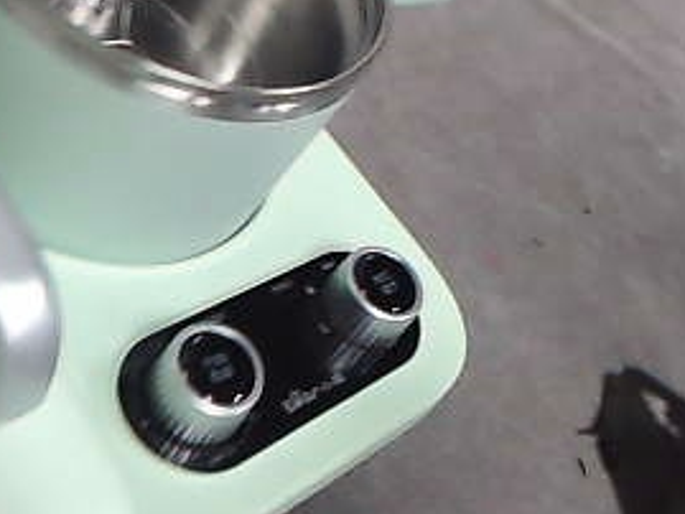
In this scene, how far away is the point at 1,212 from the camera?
0.965ft

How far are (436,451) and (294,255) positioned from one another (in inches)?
4.48

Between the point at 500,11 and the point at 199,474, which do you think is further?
the point at 500,11

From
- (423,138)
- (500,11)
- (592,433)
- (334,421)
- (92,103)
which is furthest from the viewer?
(500,11)

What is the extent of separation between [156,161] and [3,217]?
0.07 m

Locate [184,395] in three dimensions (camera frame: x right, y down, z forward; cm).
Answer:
(-4.8, 4.2, 35.7)

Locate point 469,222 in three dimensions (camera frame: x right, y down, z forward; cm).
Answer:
(6.4, -1.8, 58.9)

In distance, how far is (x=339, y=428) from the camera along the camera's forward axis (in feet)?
1.31

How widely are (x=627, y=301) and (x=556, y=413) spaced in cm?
10.1

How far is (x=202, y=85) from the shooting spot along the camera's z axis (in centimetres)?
33.2

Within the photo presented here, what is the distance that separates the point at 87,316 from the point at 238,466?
0.07 m

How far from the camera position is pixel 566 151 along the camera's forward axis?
0.67m

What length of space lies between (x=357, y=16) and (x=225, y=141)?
0.259 feet

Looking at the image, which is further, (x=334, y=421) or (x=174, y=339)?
(x=334, y=421)

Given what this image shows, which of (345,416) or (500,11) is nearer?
(345,416)

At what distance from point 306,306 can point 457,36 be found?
315 millimetres

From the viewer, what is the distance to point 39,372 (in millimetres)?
296

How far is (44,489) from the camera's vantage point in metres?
0.30

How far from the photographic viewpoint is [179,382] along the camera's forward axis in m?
0.36

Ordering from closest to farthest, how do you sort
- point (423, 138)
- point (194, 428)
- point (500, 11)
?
point (194, 428), point (423, 138), point (500, 11)

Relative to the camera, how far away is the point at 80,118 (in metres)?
0.34

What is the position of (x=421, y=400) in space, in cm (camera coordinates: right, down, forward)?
(2.8, 5.1, 42.8)

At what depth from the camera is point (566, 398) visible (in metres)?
0.55
